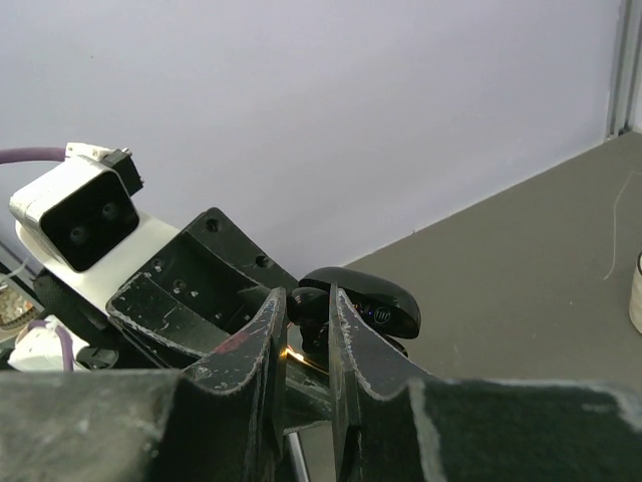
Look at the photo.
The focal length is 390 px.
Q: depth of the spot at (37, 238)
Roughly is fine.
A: 173 mm
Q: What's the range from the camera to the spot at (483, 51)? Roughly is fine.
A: 589 mm
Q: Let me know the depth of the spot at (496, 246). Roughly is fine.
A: 592 mm
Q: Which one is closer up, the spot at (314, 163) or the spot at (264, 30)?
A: The spot at (264, 30)
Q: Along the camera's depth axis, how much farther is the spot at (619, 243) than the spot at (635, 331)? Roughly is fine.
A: 92 mm
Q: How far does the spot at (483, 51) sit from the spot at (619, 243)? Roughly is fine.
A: 336 mm
